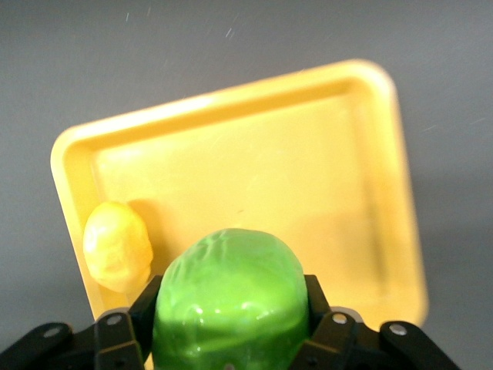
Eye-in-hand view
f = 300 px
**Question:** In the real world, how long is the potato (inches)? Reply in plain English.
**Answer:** Approximately 3.2 in.

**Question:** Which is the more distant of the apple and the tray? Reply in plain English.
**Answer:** I think the tray.

